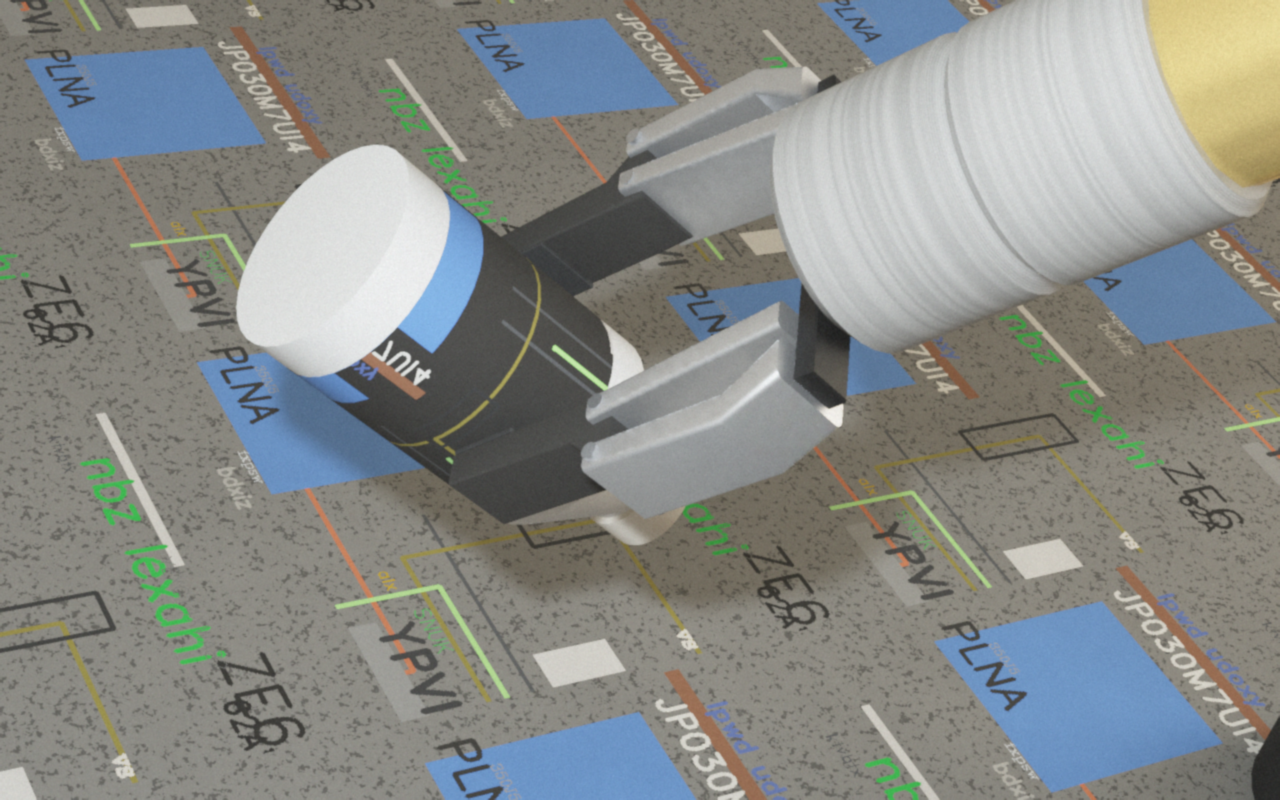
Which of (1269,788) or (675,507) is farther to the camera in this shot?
(1269,788)

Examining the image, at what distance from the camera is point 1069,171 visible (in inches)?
21.03

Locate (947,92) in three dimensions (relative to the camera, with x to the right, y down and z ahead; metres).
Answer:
(0.069, -0.069, 0.551)

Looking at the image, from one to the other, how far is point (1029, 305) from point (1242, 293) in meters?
0.13

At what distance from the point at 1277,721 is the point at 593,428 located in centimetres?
41.3

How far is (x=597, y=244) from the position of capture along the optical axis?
2.188 ft

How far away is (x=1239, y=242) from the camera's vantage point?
1.24 meters

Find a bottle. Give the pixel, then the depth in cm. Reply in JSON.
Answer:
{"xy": [427, 321], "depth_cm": 61.5}

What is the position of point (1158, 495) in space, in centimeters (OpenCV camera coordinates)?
(22.4, 4.1, 105.4)

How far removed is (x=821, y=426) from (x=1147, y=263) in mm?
656

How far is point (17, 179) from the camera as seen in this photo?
1036 millimetres

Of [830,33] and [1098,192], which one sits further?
[830,33]

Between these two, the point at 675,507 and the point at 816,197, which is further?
the point at 675,507

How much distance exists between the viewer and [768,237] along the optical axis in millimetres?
1138

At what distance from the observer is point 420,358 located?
2.030 feet

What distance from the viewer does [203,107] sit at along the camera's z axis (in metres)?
1.11

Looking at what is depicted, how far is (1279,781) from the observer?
0.90 metres

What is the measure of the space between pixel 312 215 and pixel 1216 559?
52.3cm
